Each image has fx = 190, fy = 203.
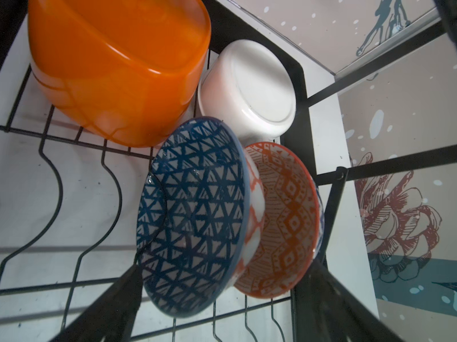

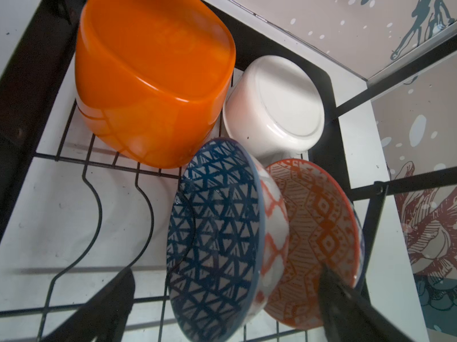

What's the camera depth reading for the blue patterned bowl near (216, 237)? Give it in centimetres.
About 17.7 centimeters
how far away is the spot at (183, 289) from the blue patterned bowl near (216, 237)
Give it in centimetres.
About 4.7 centimeters
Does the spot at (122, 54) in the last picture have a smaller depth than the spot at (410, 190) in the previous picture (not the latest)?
Yep
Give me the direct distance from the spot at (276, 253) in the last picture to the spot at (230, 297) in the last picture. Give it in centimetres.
About 6.7 centimeters
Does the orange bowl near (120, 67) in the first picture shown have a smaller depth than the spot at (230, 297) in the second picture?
Yep
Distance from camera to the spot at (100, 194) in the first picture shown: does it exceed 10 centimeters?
Yep
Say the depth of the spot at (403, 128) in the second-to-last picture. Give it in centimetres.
About 41.9 centimeters
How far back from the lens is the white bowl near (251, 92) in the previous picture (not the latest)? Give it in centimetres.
About 18.7 centimeters
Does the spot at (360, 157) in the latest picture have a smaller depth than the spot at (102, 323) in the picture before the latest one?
Nope
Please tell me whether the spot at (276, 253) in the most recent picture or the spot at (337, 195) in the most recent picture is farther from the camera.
The spot at (337, 195) in the most recent picture
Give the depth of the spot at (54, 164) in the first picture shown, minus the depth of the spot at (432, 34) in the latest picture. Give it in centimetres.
-24.6 centimeters
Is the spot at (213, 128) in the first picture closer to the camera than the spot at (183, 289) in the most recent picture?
Yep
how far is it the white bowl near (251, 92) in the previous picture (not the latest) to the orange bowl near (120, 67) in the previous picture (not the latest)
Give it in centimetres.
About 11.8 centimeters
